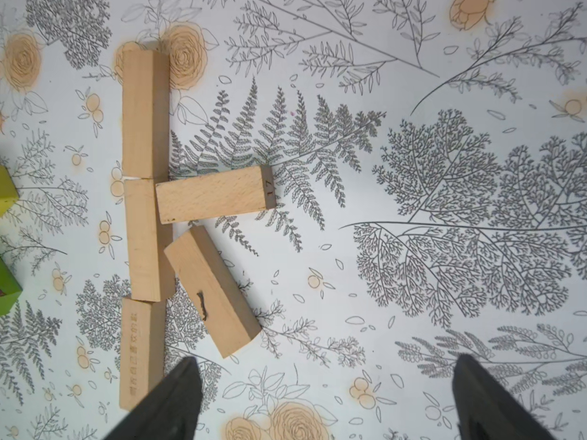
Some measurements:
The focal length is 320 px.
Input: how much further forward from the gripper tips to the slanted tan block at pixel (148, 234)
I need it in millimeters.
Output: around 113 mm
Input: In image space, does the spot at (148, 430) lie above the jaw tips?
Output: no
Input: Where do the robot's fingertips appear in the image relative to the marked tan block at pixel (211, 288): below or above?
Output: below
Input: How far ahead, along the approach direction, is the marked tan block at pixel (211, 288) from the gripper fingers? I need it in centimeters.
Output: around 9.1 cm
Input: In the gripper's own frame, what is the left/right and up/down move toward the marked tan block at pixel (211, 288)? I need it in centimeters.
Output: 7.1 cm left, 5.3 cm down
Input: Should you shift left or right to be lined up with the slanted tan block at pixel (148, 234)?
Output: left
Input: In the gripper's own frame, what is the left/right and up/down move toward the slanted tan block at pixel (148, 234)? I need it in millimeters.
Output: 116 mm left, 31 mm down
